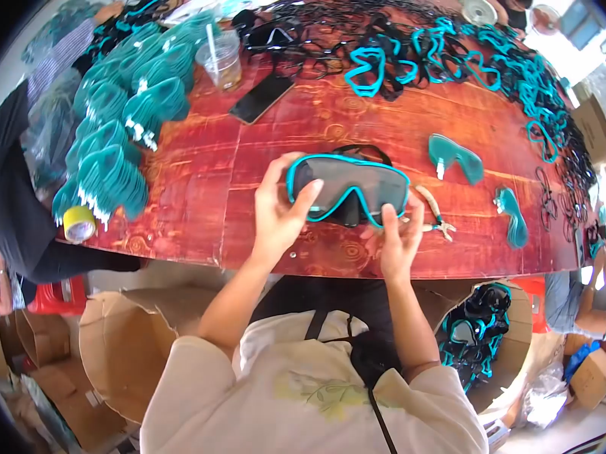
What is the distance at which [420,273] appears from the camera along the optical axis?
0.396 meters

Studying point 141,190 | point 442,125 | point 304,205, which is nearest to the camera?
point 304,205

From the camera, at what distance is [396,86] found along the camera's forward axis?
455 mm

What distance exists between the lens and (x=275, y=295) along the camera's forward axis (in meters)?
0.529

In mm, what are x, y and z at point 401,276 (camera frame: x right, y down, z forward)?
(139, 71, 306)

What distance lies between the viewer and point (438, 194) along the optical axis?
1.394 feet

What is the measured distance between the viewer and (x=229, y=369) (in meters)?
0.290

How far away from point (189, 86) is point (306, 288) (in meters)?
0.571

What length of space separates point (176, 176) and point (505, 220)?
0.772 meters

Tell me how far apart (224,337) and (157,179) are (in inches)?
14.07

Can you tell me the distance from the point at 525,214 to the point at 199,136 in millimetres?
839

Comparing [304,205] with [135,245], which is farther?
[135,245]

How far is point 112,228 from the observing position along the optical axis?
412 mm

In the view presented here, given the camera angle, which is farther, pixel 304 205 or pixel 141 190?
pixel 141 190

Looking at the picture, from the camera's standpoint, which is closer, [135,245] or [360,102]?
[135,245]

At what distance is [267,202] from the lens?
0.274 metres

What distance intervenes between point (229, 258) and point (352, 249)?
22.3 cm

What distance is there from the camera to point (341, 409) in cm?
20.0

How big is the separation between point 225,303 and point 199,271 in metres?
0.850

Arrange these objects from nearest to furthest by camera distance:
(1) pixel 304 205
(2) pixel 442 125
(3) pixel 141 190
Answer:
1. (1) pixel 304 205
2. (3) pixel 141 190
3. (2) pixel 442 125

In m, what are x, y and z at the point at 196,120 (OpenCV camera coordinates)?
(-0.247, -0.246, 0.457)

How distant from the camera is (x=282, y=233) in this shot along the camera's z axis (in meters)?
0.272

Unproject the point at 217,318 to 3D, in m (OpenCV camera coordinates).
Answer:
(-0.128, 0.133, 0.308)
